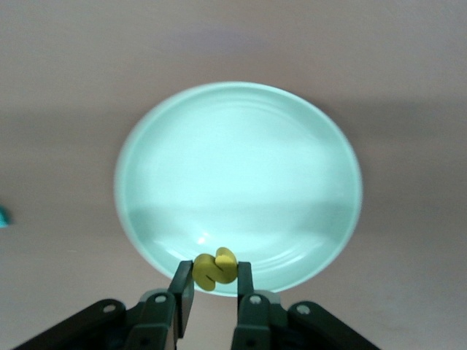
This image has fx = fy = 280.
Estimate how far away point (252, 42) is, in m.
0.20
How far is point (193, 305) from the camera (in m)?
0.32
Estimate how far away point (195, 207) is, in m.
0.26
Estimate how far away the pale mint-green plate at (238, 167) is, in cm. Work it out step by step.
Actual size ~ 19.4 cm
Edge pixels: (117, 167), (361, 200)
Apparent size = sqrt((361 - 117)**2 + (200 - 167)**2) = 246 px
Distance from the camera = focal length * actual size / apparent size = 280 * 19.4 / 246 = 22.1 cm
